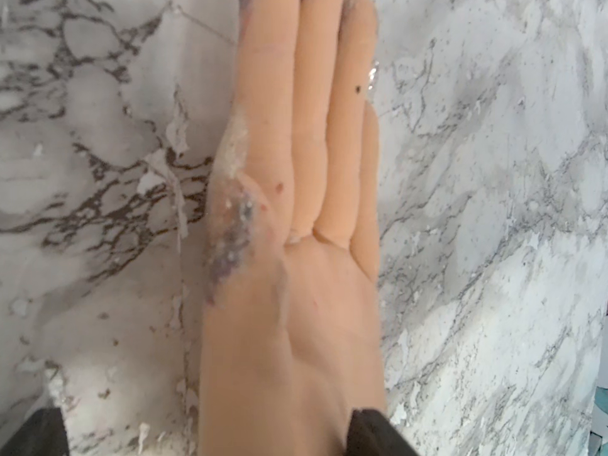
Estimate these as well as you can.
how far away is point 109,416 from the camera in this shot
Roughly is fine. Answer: Depth: 4 in.
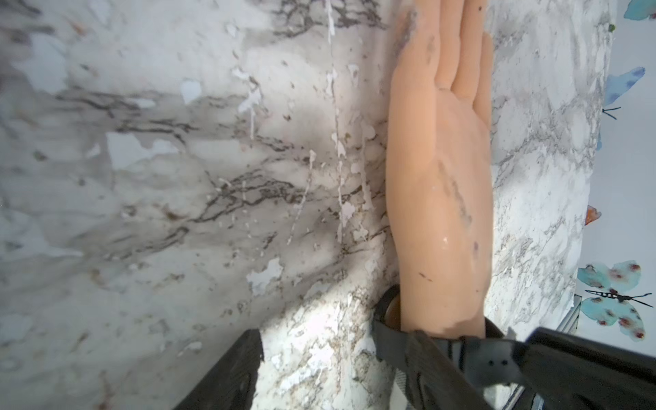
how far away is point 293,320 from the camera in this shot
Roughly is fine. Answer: Depth: 4 in.
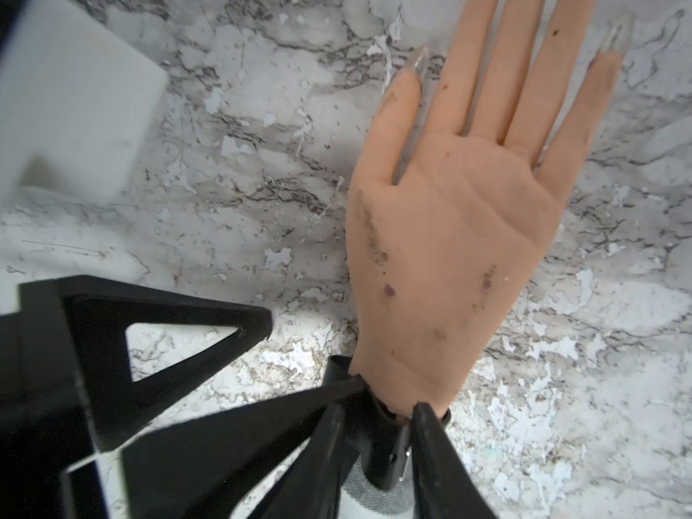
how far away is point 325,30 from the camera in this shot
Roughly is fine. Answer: Depth: 6 in.
